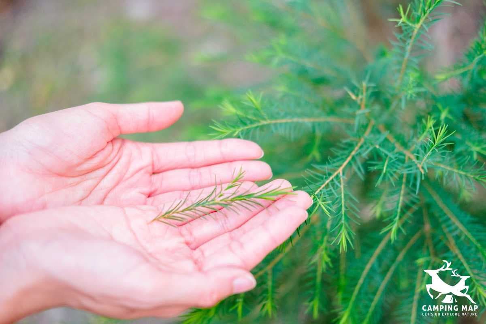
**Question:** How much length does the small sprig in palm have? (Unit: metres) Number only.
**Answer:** 0.08

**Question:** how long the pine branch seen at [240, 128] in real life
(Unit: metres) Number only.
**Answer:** 0.09

